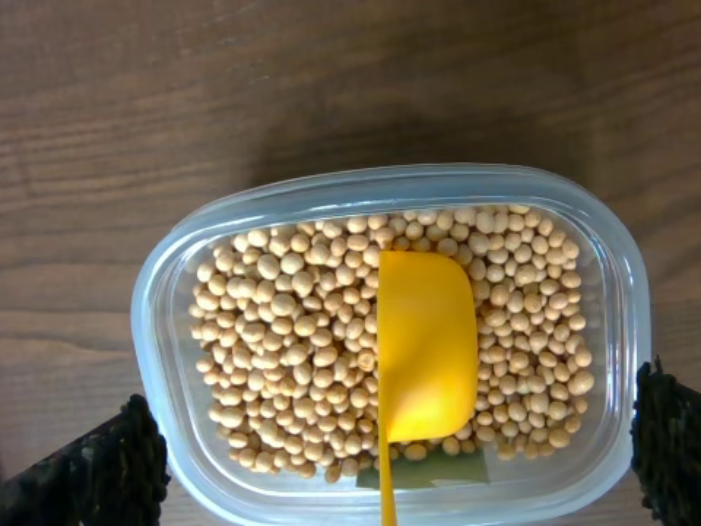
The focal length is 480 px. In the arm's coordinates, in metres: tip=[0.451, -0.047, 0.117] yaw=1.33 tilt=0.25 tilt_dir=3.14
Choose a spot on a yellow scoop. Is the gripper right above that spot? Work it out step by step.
Yellow scoop: pixel (430, 360)
Where the gripper would land: (391, 341)
Error right in the picture ≈ 0.012 m
Error up in the picture ≈ -0.006 m
Picture right, in the arm's axes = (cos(yaw), sin(yaw)) = (cos(1.33), sin(1.33)) = (0.238, 0.971)
Picture up, in the arm's axes = (-sin(yaw), cos(yaw)) = (-0.971, 0.238)
Move = error right × picture right + error up × picture up = 0.012 × (0.238, 0.971) + (-0.006) × (-0.971, 0.238) = (0.009, 0.010) m
Target = tip + move = (0.451, -0.047) + (0.009, 0.010) = (0.460, -0.037) m
Length of the move = √(0.009² + 0.010²) = 0.013 m
Lined up (within 0.02 m)? 0.013 < 0.02, so yes
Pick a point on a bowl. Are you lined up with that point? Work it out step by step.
Bowl: pixel (542, 488)
Where the gripper would land: (391, 341)
Error right in the picture ≈ 0.051 m
Error up in the picture ≈ -0.054 m
Picture right, in the arm's axes = (cos(yaw), sin(yaw)) = (cos(1.33), sin(1.33)) = (0.238, 0.971)
Picture up, in the arm's axes = (-sin(yaw), cos(yaw)) = (-0.971, 0.238)
Move = error right × picture right + error up × picture up = 0.051 × (0.238, 0.971) + (-0.054) × (-0.971, 0.238) = (0.065, 0.037) m
Target = tip + move = (0.451, -0.047) + (0.065, 0.037) = (0.516, -0.010) m
Length of the move = √(0.065² + 0.037²) = 0.075 m
Lined up (within 0.02 m)? 0.075 ≥ 0.02, so no
